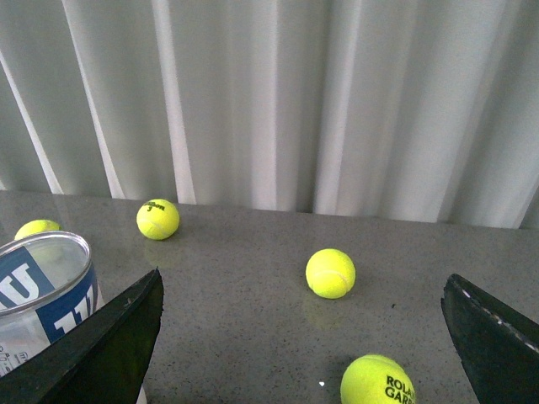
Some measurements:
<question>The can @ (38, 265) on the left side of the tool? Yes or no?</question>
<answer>yes</answer>
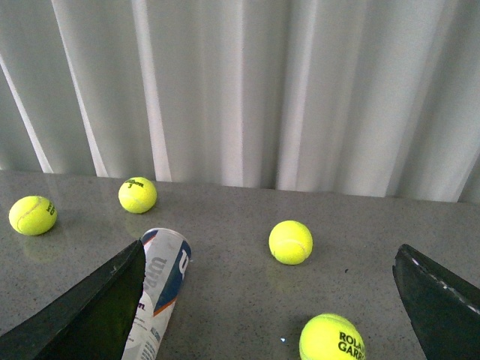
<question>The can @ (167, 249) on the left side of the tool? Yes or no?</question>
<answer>yes</answer>
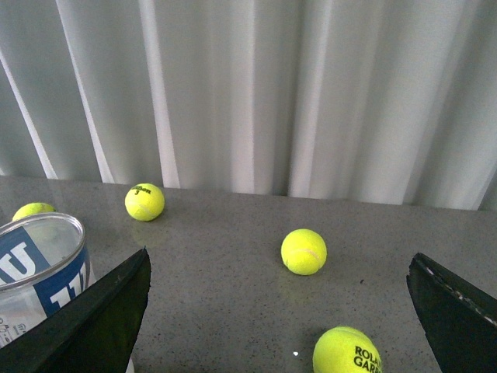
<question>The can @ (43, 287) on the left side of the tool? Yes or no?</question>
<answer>yes</answer>
